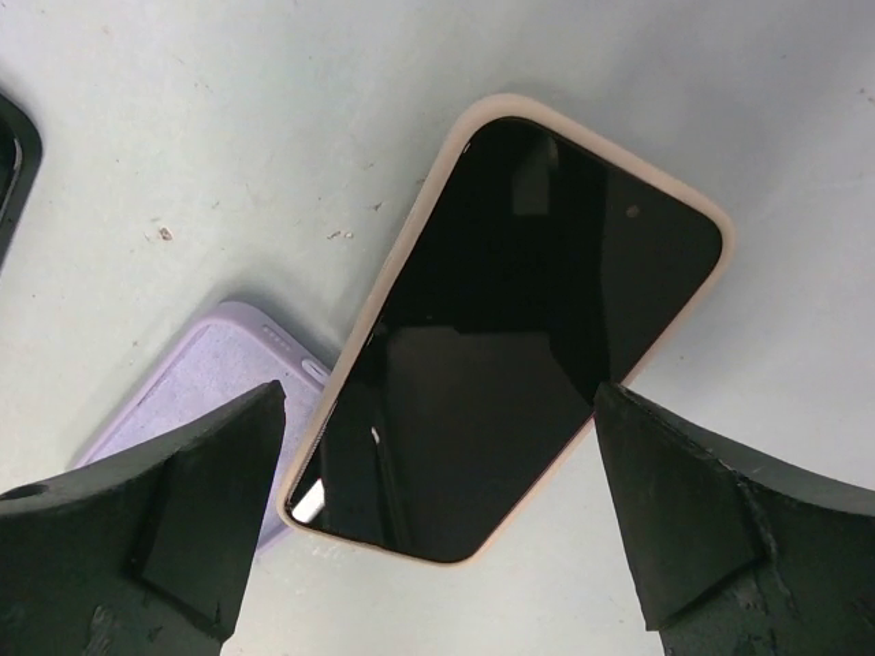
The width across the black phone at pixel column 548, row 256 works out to 2.7 inches.
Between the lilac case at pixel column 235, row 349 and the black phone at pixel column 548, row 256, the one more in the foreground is the black phone.
